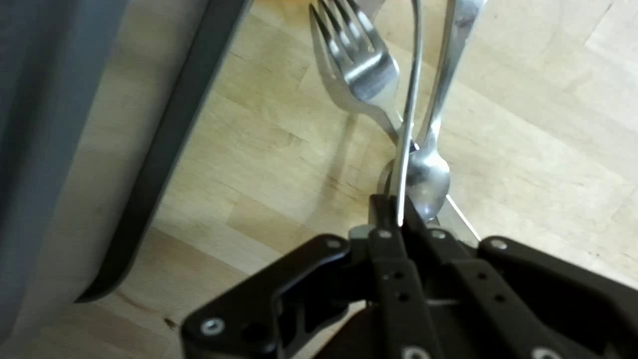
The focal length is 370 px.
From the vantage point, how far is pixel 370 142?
210 millimetres

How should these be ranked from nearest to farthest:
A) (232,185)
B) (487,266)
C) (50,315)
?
(487,266)
(50,315)
(232,185)

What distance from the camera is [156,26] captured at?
0.388 ft

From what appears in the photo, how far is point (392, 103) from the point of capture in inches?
7.77

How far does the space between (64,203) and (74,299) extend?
7.5cm

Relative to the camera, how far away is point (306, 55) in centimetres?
20.0

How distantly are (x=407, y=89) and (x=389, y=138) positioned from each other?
1.13 inches

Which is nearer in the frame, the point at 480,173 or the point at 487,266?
the point at 487,266

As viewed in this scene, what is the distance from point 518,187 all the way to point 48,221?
0.221m

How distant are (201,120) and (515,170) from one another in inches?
7.22

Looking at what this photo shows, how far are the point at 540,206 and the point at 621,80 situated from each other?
0.079 metres

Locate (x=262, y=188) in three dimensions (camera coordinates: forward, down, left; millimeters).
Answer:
(220, 5, 35)

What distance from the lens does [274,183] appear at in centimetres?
21.9

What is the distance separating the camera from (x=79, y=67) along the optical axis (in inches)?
3.39

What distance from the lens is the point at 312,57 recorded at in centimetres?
20.0

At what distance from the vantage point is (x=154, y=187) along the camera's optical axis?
0.547 ft

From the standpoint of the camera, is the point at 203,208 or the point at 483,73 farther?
the point at 203,208

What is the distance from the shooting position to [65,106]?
0.289 ft

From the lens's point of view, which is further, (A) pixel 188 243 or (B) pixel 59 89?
(A) pixel 188 243

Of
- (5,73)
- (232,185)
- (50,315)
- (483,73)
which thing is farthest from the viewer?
(232,185)

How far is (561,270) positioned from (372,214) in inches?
2.67

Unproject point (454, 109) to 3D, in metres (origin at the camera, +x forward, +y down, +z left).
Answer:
(0.204, -0.040, -0.074)

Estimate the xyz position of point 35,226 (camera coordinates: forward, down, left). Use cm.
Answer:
(9.8, 1.2, 7.6)
